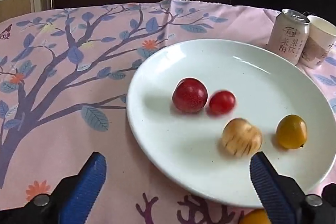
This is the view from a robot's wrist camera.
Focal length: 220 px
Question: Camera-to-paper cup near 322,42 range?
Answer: 12.5 inches.

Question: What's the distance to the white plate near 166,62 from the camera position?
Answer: 11.6 inches.

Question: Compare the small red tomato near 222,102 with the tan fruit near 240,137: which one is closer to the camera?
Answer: The tan fruit.

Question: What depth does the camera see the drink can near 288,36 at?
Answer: 12.6 inches.

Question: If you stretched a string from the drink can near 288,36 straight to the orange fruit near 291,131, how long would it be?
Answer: 7.3 inches.

